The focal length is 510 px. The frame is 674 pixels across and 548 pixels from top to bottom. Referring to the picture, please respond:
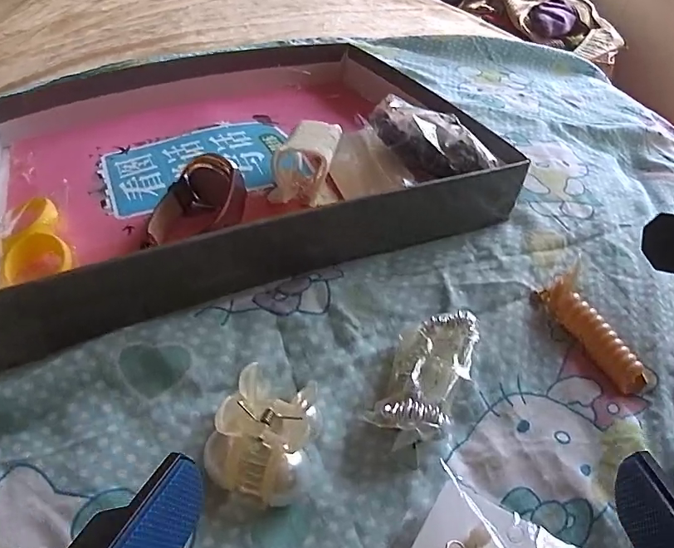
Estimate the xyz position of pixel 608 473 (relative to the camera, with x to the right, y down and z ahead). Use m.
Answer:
(0.111, 0.082, 0.178)

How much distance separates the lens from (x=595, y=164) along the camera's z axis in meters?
0.37

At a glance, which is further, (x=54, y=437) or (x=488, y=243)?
(x=488, y=243)

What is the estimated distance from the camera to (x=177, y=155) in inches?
12.01

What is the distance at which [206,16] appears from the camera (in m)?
0.59

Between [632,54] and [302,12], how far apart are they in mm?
1475

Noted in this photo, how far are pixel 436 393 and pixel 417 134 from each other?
6.01 inches

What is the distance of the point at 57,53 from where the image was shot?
471mm

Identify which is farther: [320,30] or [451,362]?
[320,30]

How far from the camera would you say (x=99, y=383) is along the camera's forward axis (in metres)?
0.18

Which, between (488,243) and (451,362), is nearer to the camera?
(451,362)

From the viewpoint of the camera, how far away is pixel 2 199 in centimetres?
26.6

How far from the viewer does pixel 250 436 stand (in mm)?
159

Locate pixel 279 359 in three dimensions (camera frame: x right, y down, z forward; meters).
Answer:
(-0.024, 0.034, 0.203)

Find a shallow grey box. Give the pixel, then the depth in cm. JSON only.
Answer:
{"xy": [241, 269], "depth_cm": 21.6}

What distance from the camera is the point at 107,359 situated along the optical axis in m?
0.18

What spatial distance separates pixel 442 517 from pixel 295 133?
0.20m

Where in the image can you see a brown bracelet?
(199, 194)

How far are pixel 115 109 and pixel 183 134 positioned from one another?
0.235 ft

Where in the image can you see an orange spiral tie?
[598,331]
